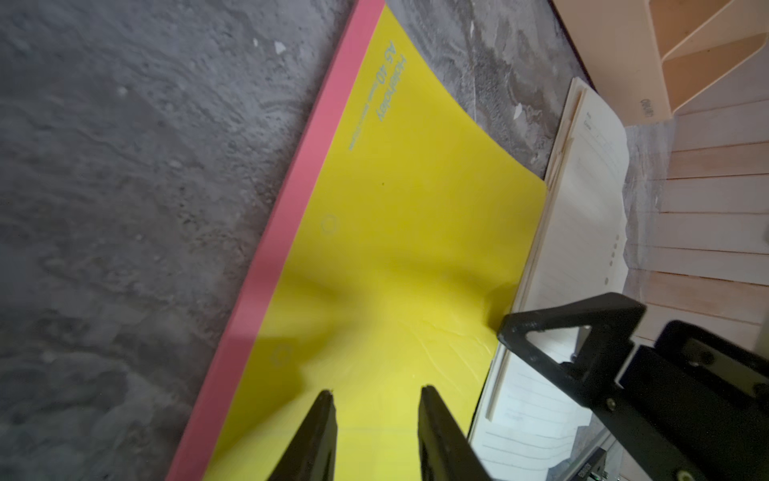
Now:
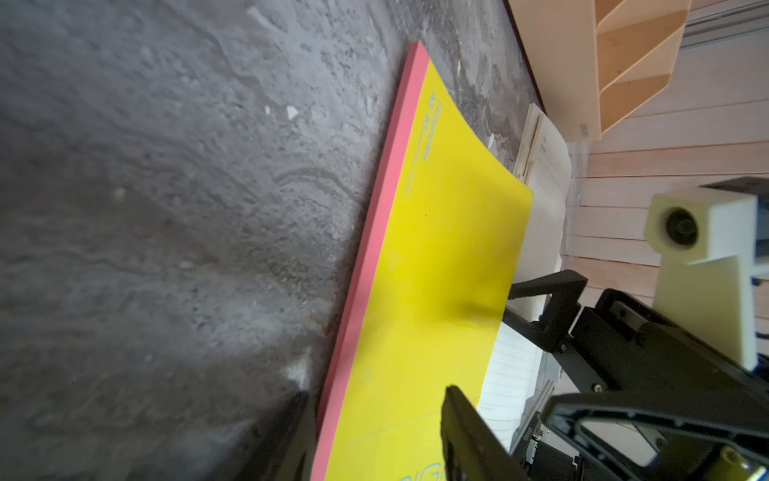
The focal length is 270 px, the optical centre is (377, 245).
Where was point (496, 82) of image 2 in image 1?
[523, 49]
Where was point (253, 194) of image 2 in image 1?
[239, 115]
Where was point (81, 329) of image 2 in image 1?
[84, 196]
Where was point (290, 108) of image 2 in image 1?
[278, 44]
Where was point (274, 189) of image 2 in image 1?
[260, 115]
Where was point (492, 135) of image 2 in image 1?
[518, 105]
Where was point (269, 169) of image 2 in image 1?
[256, 95]
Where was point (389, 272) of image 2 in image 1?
moved
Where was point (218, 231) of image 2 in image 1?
[206, 141]
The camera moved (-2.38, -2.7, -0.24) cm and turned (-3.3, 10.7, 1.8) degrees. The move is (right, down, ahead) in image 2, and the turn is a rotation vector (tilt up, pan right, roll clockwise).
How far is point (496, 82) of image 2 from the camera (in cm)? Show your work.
In image 1: (523, 49)
Lens distortion: small, but non-square pixels can throw off triangulation
Depth ~ 18.2 cm
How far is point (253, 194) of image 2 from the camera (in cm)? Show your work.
In image 1: (239, 115)
Lens distortion: small
Without the rotation = (239, 115) rotated by (3.3, -10.7, -1.8) degrees = (156, 83)
Disparity in y = 83 - 194 = -111 px
Pixels from centre = 83 - 245 = -162 px
Depth = (focal length * move down - pixels from centre * move ahead) / disparity = (270 * (-2.7) - (-162) * (-0.24)) / (-111) = (-729 - 38.88) / (-111) = -767.88 / (-111) = 6.9 cm
